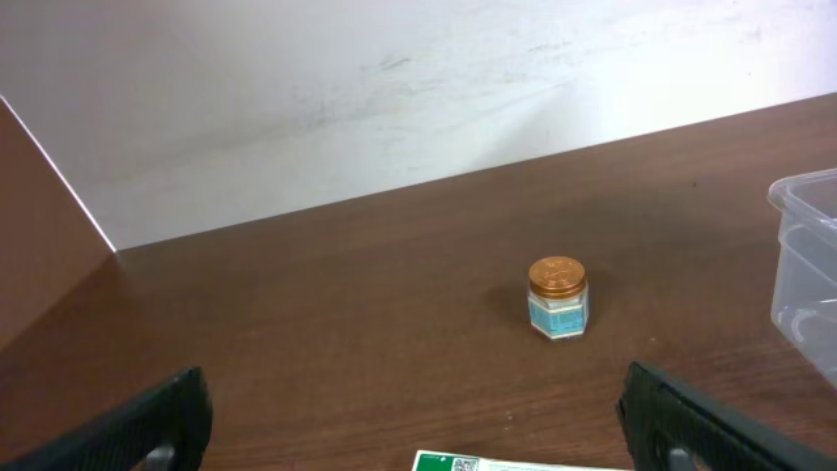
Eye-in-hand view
Input: To pick up the small jar, how wide is it across?
Output: 1.6 inches.
Input: real length of the small jar?
Output: 2.4 inches.
Input: What depth does the camera see the small jar at?
Output: 11.9 inches.
